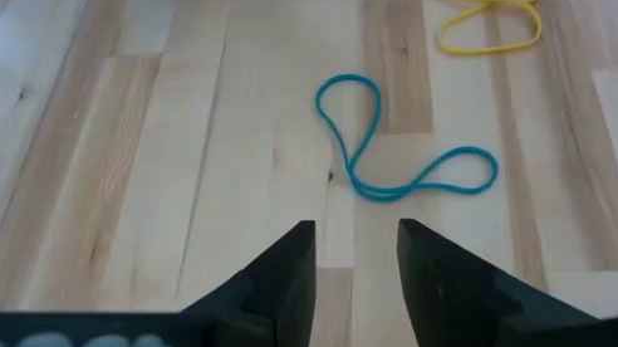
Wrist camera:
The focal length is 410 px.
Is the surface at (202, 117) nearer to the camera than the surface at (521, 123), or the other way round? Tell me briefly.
The surface at (521, 123) is in front.
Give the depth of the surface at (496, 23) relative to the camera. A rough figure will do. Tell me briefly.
I'd estimate 0.24 m.
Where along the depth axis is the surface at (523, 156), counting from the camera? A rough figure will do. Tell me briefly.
The depth is 0.21 m.
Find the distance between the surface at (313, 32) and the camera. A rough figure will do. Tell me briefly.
0.27 m.
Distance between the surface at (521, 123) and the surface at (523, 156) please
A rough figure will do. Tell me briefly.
Approximately 0.02 m.
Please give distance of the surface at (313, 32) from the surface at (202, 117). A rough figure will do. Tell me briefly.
roughly 0.09 m
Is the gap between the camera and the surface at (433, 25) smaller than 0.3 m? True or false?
true
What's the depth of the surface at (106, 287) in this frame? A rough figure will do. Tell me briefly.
I'd estimate 0.22 m.
